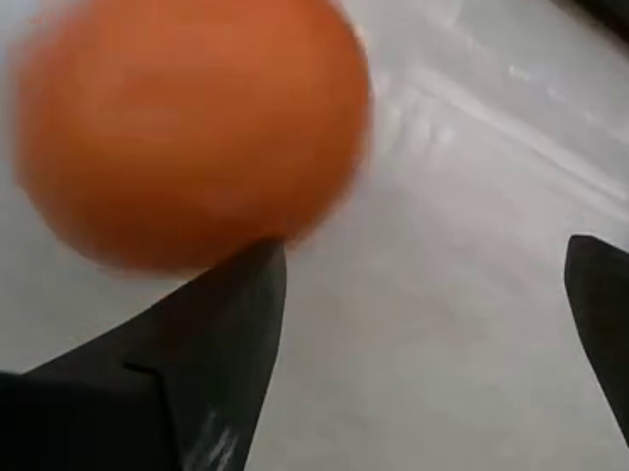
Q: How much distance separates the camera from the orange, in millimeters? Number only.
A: 110
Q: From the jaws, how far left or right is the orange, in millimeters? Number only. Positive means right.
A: -47
